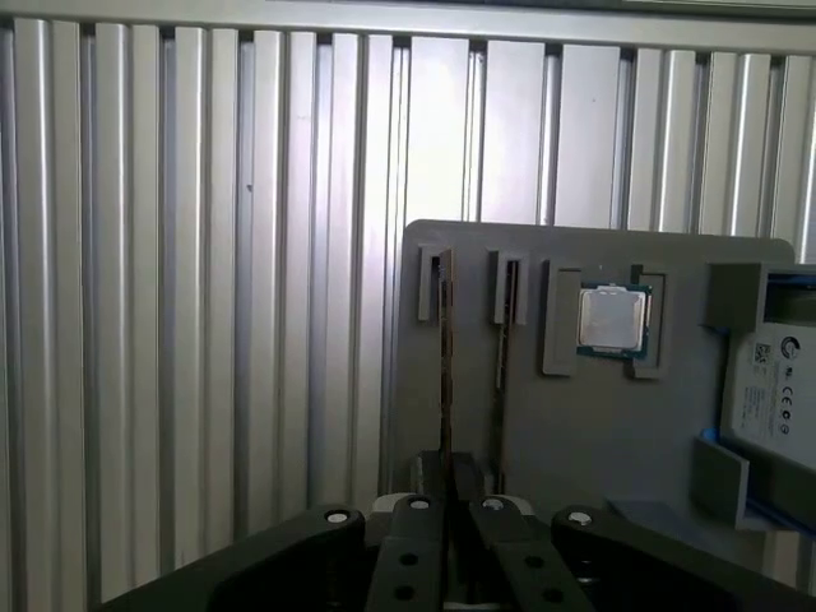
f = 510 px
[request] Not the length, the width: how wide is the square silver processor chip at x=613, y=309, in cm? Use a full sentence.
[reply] A gripper closing on the square silver processor chip at x=613, y=309 needs an opening of about 3.2 cm.
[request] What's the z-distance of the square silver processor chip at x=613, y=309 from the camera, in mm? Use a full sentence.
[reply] The depth of the square silver processor chip at x=613, y=309 is 250 mm.
